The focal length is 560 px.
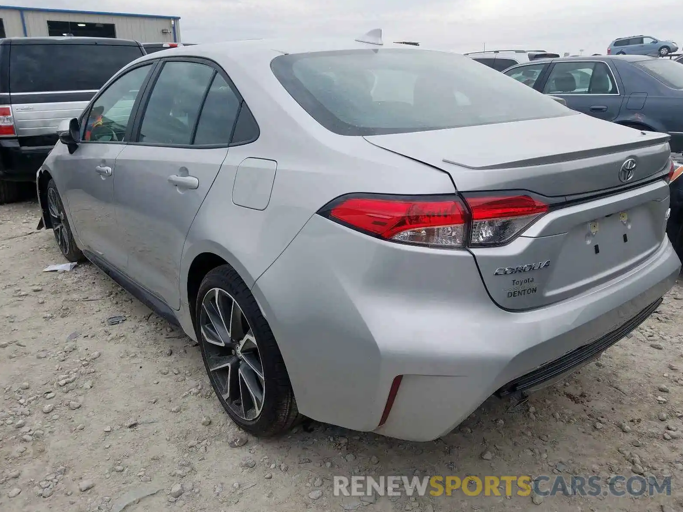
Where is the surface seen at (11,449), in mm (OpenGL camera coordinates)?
(-1413, -830, -2379)

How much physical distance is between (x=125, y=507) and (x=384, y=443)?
1038 mm

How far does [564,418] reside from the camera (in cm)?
247

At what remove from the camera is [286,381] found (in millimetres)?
2094

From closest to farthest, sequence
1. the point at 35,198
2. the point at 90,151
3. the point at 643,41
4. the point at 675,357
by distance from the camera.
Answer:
1. the point at 675,357
2. the point at 90,151
3. the point at 35,198
4. the point at 643,41

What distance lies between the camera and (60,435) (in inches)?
97.5

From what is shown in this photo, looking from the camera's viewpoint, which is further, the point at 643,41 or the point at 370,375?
the point at 643,41

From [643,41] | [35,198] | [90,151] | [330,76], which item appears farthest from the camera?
[643,41]

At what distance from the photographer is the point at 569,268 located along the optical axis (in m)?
1.78

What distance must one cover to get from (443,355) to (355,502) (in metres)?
0.80

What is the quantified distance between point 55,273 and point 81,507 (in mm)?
2845

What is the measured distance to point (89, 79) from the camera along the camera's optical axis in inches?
256

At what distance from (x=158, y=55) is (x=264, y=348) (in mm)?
1879

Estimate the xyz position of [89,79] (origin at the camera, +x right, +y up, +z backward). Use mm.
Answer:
(-2942, 2061, -6502)

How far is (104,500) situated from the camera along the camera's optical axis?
6.88 feet

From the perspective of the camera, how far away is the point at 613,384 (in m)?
2.70

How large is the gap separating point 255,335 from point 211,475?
62 cm

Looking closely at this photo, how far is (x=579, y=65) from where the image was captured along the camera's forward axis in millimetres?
7511

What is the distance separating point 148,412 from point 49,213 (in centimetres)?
290

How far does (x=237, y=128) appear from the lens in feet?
7.51

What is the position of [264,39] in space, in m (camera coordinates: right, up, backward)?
(-0.37, 1.03, -2.66)

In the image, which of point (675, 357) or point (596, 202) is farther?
point (675, 357)

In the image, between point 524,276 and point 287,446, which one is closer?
point 524,276
